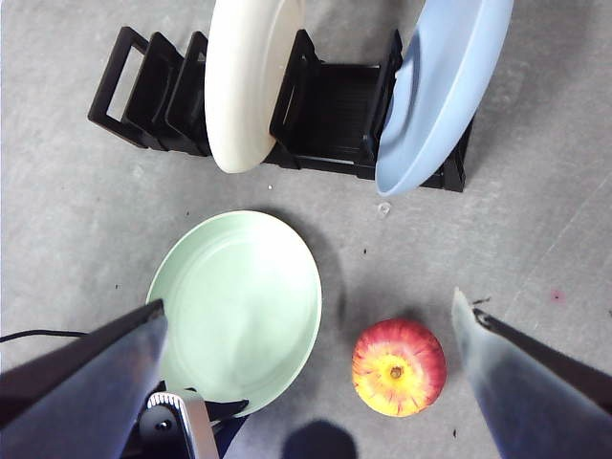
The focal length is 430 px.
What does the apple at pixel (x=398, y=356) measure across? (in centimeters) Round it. About 7 cm
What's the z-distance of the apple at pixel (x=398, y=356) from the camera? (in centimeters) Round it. About 31 cm
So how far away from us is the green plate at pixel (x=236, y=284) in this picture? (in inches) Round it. About 18 in
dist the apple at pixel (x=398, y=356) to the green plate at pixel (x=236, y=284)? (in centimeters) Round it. About 20 cm
